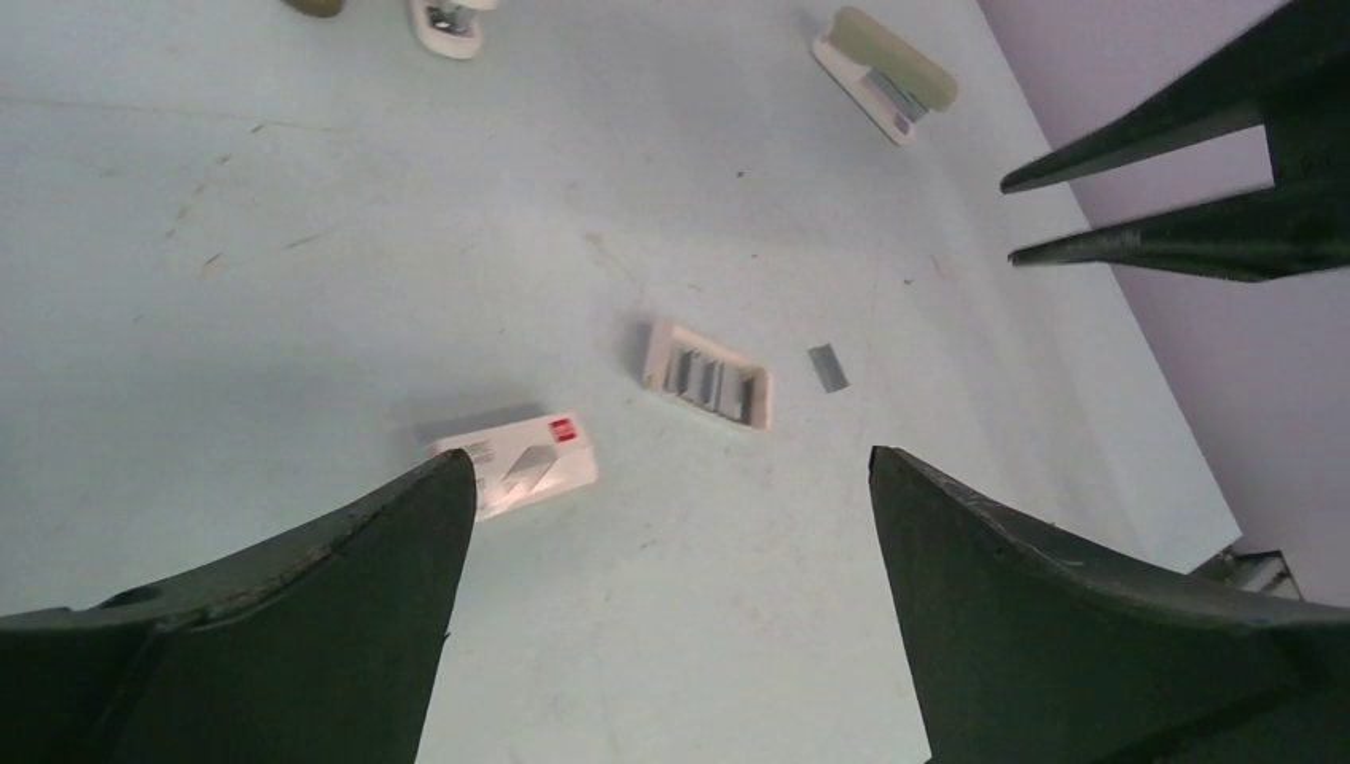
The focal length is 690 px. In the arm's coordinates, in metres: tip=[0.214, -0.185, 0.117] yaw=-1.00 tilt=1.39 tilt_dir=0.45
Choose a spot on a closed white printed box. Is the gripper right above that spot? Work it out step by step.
Closed white printed box: at (518, 465)
Spot straight below the gripper: (489, 565)
Offset right in the image ≈ -0.001 m
Offset up in the image ≈ 0.030 m
Image right, in the arm's axes = (cos(yaw), sin(yaw)) = (cos(-1.00), sin(-1.00)) = (0.540, -0.841)
Image up, in the arm's axes = (-sin(yaw), cos(yaw)) = (0.841, 0.540)
Move = offset right × image right + offset up × image up = -0.001 × (0.540, -0.841) + 0.030 × (0.841, 0.540) = (0.025, 0.017) m
Target = tip + move = (0.214, -0.185) + (0.025, 0.017) = (0.239, -0.168) m
Distance to move = √(0.025² + 0.017²) = 0.030 m
Lined up (within 0.02 m)? 0.030 ≥ 0.02, so no
